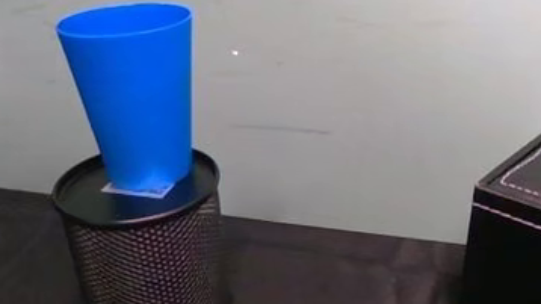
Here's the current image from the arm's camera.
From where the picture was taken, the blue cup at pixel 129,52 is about 25.5 centimetres away.
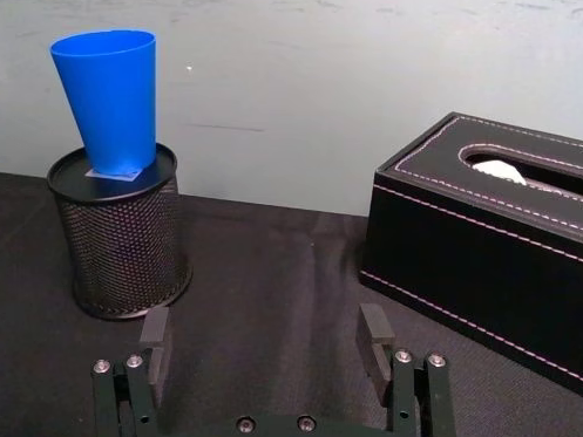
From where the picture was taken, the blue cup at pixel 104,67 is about 25.5 centimetres away.
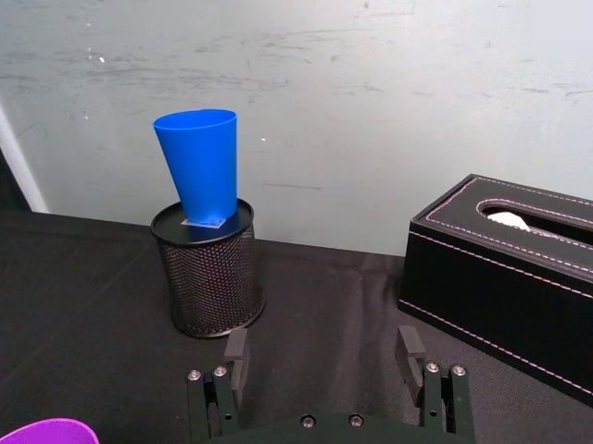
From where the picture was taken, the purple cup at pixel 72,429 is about 18.6 centimetres away.
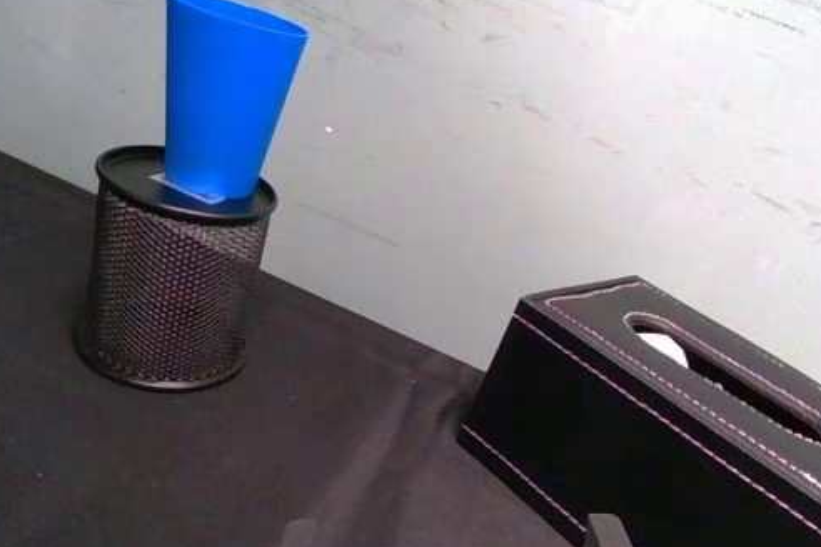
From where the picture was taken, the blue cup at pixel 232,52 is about 27.5 centimetres away.
